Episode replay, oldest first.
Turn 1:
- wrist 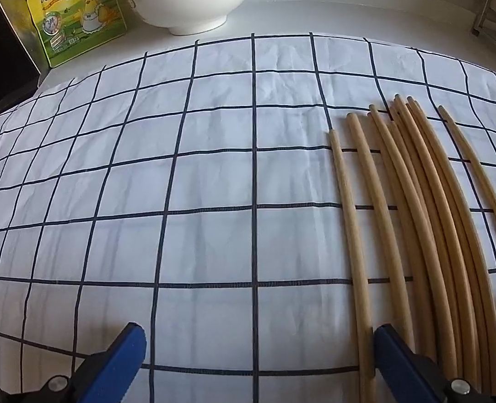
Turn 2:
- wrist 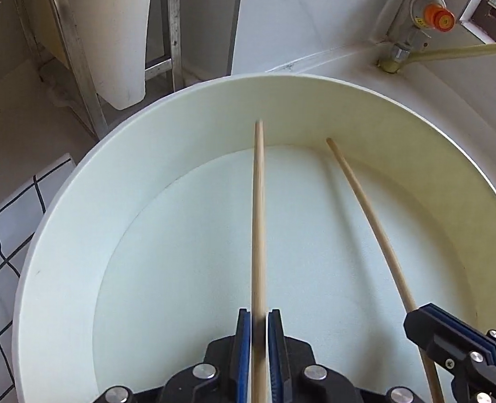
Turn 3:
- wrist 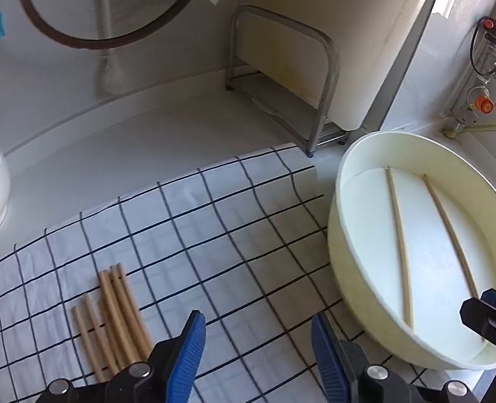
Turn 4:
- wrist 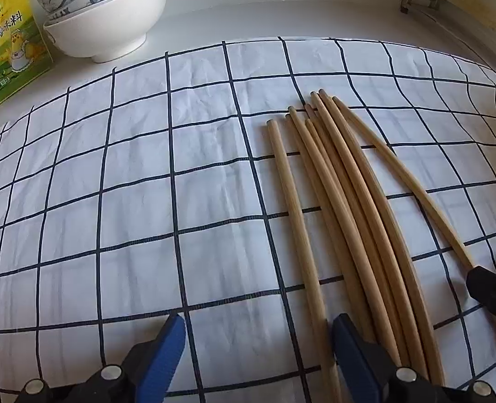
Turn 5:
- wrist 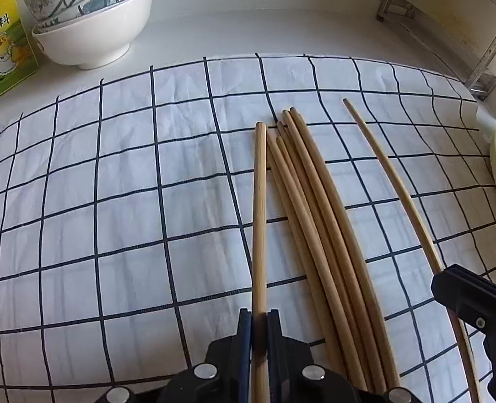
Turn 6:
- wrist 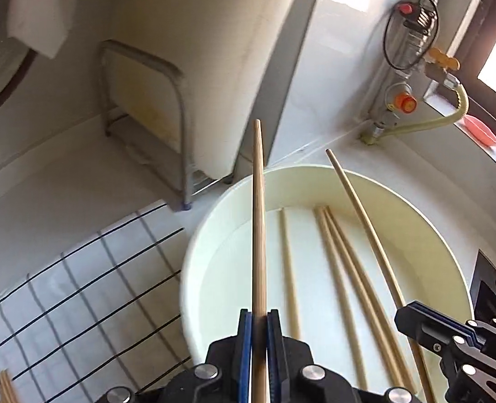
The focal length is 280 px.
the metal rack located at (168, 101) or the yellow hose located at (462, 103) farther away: the yellow hose
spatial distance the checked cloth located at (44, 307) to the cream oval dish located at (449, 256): 43.7 cm
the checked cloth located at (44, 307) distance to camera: 21.1 cm
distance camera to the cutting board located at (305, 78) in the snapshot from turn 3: 32.6 cm
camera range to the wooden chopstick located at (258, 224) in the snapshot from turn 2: 14.8 cm
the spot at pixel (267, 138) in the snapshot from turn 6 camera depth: 31.9 cm
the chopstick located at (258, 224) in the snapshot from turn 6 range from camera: 14.7 cm
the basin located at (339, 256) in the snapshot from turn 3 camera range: 22.4 cm
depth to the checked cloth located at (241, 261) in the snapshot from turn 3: 27.0 cm
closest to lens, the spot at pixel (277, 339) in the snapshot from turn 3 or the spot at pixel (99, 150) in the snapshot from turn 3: the spot at pixel (277, 339) in the snapshot from turn 3
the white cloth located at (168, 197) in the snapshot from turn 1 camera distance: 15.0 cm
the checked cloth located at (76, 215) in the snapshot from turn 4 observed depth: 15.0 cm
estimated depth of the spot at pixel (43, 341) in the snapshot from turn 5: 12.4 cm
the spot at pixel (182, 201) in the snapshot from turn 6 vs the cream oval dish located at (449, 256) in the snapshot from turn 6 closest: the cream oval dish located at (449, 256) in the snapshot from turn 6
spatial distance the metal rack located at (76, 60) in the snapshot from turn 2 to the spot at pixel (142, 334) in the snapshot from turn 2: 15.9 cm
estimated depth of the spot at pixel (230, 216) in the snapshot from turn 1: 13.9 cm
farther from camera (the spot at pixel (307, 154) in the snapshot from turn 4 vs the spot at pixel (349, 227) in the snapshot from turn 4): the spot at pixel (307, 154) in the snapshot from turn 4
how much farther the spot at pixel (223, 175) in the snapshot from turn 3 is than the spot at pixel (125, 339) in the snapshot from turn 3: 10.5 cm
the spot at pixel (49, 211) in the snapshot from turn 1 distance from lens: 15.7 cm
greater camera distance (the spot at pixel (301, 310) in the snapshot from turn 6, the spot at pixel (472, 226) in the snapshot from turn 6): the spot at pixel (472, 226) in the snapshot from turn 6
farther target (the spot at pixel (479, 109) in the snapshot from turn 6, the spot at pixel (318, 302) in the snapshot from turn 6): the spot at pixel (479, 109) in the snapshot from turn 6
